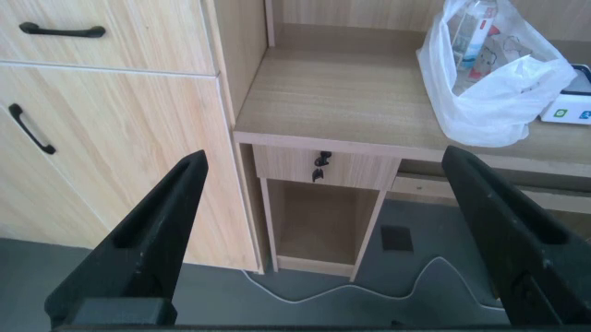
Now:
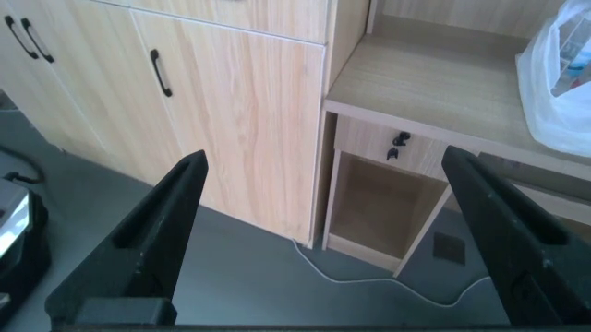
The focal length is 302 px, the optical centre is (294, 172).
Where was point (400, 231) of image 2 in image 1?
[347, 236]
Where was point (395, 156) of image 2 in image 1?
[321, 176]
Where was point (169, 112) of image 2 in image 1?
[59, 170]
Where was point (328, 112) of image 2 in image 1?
[241, 144]
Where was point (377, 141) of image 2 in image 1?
[299, 164]
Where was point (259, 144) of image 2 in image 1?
hidden
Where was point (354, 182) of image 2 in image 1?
[293, 194]
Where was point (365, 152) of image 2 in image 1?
[290, 175]
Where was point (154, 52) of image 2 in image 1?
[14, 107]
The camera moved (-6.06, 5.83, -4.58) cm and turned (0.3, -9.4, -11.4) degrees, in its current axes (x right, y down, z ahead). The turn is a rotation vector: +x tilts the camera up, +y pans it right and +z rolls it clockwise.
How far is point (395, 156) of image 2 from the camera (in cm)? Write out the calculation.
In image 1: (321, 176)
Lens distortion: small
Corrected for the turn = (321, 176) rotated by (-0.3, 9.4, 11.4) degrees = (370, 188)
Shift in y = 188 - 156 = 32 px
Pixels from centre = 188 - 172 = 16 px
Depth = (focal length * move down - pixels from centre * move ahead) / shift = (302 * 5.83 - 16 * (-4.58)) / 32 = (1760.66 - (-73.28)) / 32 = 1833.94 / 32 = 57.3 cm
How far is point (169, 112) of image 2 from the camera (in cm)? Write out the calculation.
In image 1: (59, 170)
Lens distortion: small
Corrected for the turn = (59, 170) rotated by (-0.3, 9.4, 11.4) degrees = (134, 135)
Shift in x = 134 - 169 = -35 px
Pixels from centre = 134 - 294 = -160 px
Depth = (focal length * move right - pixels from centre * move ahead) / shift = (302 * (-6.06) - (-160) * (-4.58)) / (-35) = (-1830.12 - 732.8) / (-35) = -2562.92 / (-35) = 73.2 cm
